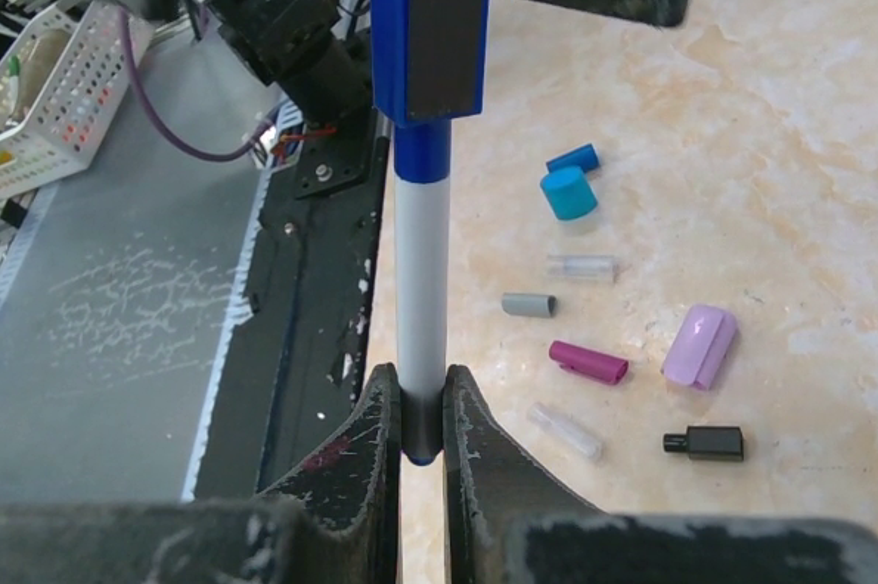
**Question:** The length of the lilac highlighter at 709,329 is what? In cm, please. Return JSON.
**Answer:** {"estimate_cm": 4.0}

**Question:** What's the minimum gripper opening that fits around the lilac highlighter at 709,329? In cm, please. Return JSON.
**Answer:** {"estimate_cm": 2.4}

